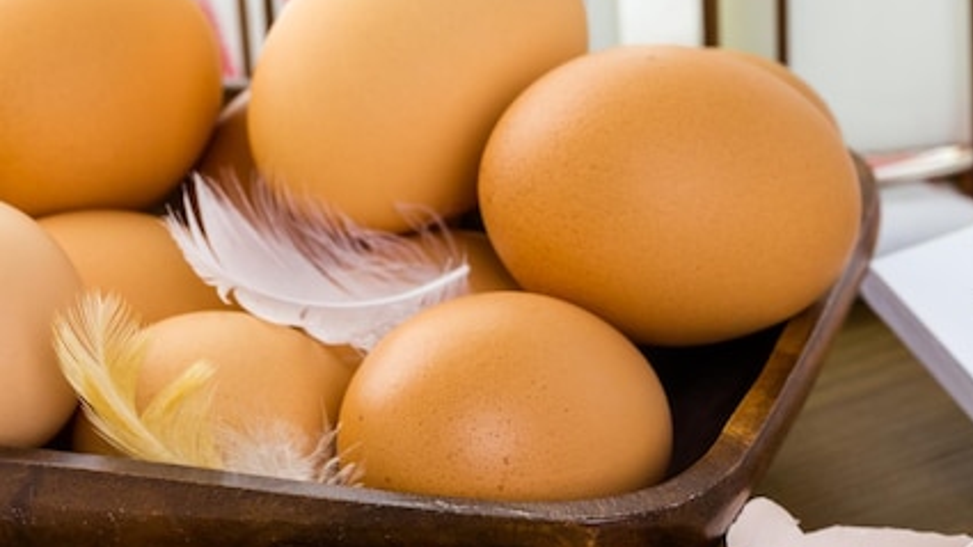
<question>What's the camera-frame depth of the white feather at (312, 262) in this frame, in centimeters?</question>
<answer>47</answer>
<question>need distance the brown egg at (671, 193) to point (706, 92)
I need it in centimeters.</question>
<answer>2</answer>
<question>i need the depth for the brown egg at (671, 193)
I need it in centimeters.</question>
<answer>44</answer>
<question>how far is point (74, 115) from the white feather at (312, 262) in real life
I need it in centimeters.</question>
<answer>4</answer>
